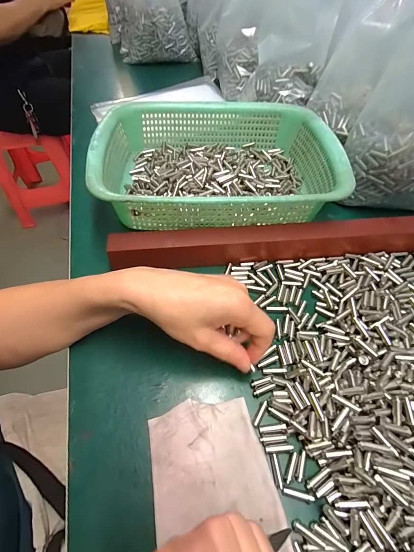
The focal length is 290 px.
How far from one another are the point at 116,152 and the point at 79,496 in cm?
36.6

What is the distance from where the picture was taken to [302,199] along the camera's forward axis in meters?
0.300

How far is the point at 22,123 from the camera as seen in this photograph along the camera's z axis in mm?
1031

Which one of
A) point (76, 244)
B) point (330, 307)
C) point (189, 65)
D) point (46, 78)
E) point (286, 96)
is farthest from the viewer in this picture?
point (46, 78)

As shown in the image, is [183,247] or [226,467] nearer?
[226,467]

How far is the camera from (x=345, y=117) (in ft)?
1.301

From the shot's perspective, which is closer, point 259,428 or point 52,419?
point 259,428

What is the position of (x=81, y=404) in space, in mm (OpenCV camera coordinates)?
(-106, 106, 251)

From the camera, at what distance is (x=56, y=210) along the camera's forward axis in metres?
1.453

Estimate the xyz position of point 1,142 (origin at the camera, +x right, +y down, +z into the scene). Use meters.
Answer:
(-0.805, -0.524, 1.097)

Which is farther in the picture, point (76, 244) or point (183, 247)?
point (76, 244)

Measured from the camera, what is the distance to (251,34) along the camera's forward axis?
508mm

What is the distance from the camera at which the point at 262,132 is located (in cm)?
44.8

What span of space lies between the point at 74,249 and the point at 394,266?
38.7cm

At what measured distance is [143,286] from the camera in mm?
227

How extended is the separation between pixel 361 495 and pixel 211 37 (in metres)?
0.777

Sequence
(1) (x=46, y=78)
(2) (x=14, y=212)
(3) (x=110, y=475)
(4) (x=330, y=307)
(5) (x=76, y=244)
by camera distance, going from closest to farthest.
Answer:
(3) (x=110, y=475) < (4) (x=330, y=307) < (5) (x=76, y=244) < (1) (x=46, y=78) < (2) (x=14, y=212)

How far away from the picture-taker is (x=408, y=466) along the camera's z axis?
22.2cm

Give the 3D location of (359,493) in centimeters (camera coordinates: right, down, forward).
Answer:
(10.4, 14.8, 21.5)

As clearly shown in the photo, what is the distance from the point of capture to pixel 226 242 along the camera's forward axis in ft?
1.031

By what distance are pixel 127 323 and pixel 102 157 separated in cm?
19.8

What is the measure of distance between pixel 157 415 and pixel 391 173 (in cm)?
35.5

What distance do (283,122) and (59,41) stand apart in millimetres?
2100
